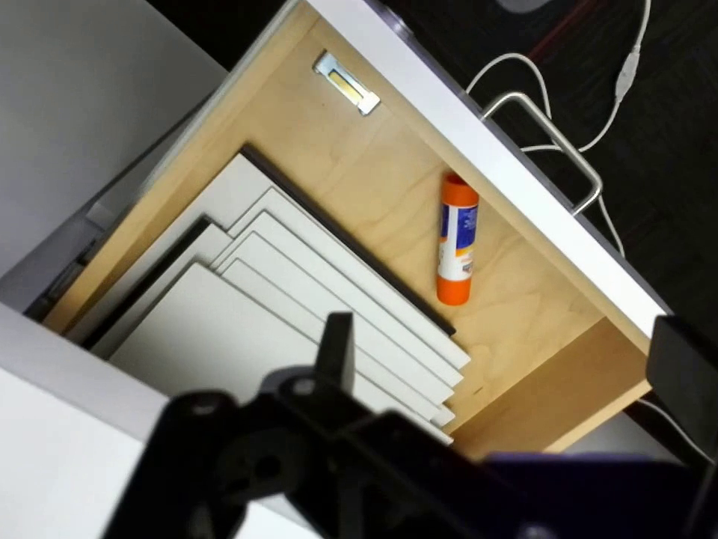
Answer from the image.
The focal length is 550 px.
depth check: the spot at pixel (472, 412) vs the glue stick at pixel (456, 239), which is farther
That's the spot at pixel (472, 412).
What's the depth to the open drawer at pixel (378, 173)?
40.3 cm or so.
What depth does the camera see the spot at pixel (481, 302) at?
Its depth is about 46.4 cm.
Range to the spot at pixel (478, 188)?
Maybe 32.4 cm.
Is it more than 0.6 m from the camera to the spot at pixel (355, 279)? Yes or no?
No
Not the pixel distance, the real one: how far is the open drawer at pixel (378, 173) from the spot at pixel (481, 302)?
Close to 14.7 cm.
